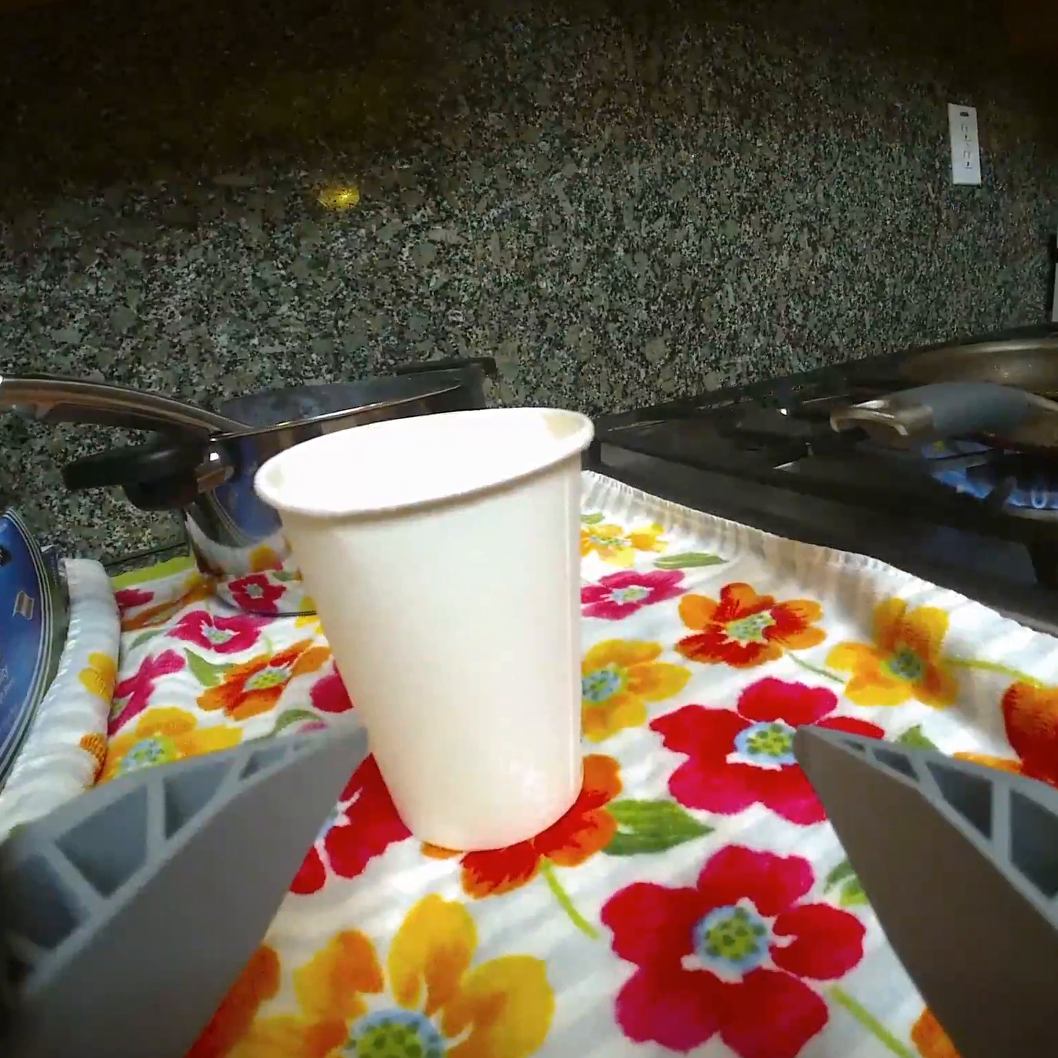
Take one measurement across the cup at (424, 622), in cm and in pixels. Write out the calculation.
True size ≈ 12.2 cm
Edge pixels: (424, 415), (424, 840)
Size in the image = 840 - 415 = 425 px
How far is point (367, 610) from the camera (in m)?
0.144
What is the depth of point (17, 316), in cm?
44.7
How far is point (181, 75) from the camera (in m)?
0.454
